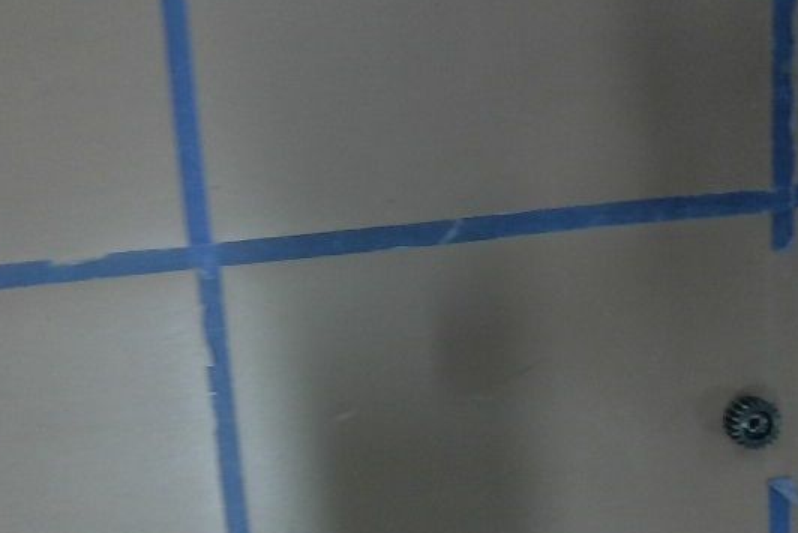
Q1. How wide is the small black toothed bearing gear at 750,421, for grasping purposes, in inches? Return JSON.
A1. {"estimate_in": 1.0}

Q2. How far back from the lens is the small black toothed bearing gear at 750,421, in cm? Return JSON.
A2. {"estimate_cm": 30.3}

